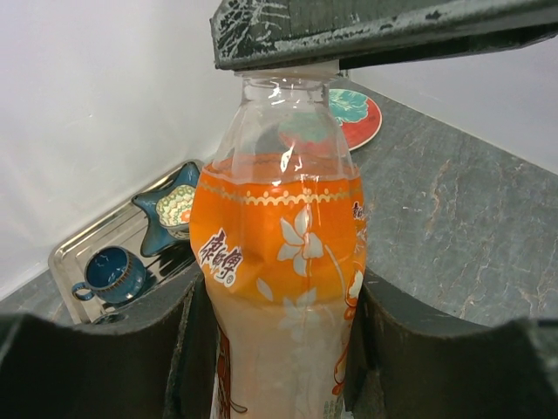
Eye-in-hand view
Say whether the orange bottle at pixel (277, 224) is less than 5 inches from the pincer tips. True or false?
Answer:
true
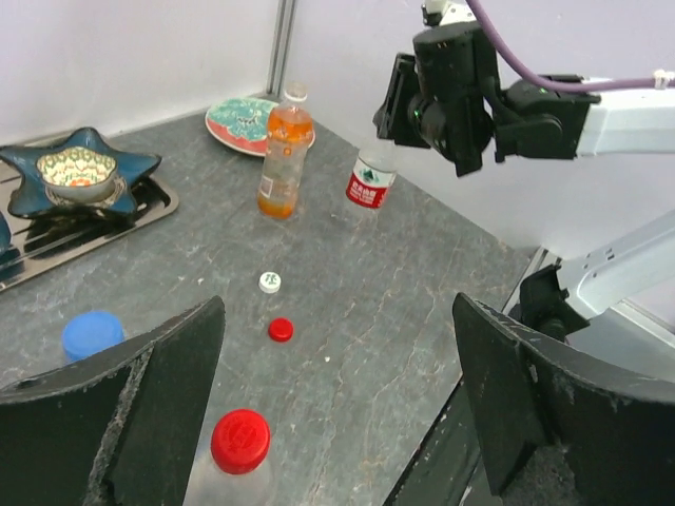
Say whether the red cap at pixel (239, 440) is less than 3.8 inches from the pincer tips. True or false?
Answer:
false
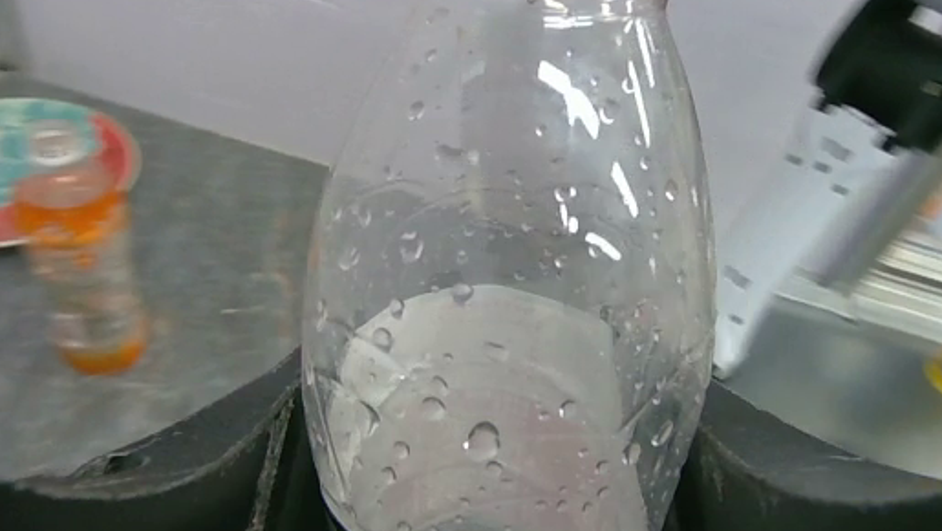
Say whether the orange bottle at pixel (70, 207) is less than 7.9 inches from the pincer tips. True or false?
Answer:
false
